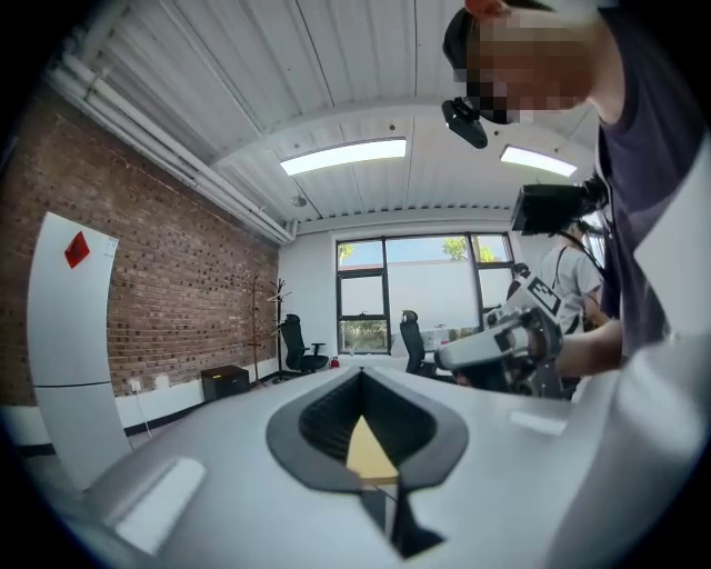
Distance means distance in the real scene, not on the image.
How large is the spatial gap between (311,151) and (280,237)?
1803 millimetres

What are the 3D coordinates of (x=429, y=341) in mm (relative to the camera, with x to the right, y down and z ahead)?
(1182, 988, 2551)

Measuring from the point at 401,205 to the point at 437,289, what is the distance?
1.60 m

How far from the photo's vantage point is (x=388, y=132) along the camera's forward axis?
137.4cm

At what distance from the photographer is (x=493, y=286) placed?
257.8cm

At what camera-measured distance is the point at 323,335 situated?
9.026 feet

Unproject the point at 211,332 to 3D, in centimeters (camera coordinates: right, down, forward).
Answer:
(-180.0, 62.5, 161.7)

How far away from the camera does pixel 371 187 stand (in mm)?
2256

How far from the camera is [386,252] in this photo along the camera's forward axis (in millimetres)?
3099

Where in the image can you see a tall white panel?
[69, 332]

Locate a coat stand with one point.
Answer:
(279,332)

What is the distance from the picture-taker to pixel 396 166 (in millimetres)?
1846

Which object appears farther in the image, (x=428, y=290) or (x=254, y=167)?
(x=428, y=290)

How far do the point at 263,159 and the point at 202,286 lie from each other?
1681 mm

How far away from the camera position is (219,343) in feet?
5.58

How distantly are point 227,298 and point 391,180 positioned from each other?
279.4 centimetres

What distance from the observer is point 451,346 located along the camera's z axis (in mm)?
161

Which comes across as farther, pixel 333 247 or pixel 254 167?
pixel 333 247

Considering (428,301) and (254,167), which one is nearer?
(254,167)
